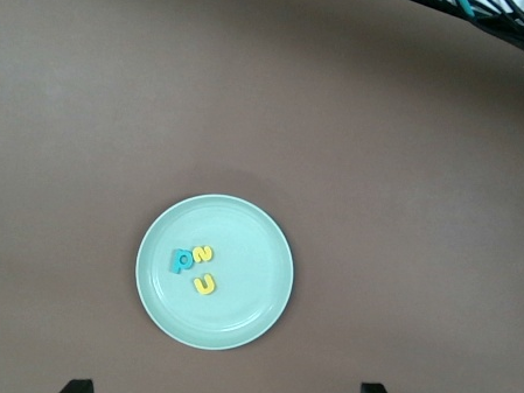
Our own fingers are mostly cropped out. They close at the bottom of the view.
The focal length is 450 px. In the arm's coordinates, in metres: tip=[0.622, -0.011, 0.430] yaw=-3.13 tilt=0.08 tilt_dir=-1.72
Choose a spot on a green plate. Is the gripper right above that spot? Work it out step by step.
Green plate: pixel (233, 315)
Where the gripper would land: (245, 260)
Error right in the picture: about -0.017 m
Error up in the picture: about -0.073 m
Picture right, in the arm's axes = (cos(yaw), sin(yaw)) = (cos(-3.13), sin(-3.13)) = (-1.000, -0.012)
Picture up, in the arm's axes = (-sin(yaw), cos(yaw)) = (0.012, -1.000)
Move = error right * picture right + error up * picture up = -0.017 * (-1.000, -0.012) + (-0.073) * (0.012, -1.000) = (0.016, 0.073) m
Target = tip + move = (0.622, -0.011) + (0.016, 0.073) = (0.638, 0.062) m
Distance to move = sqrt(0.016^2 + 0.073^2) = 0.075 m
Lined up (within 0.02 m)? 0.075 >= 0.02, so no
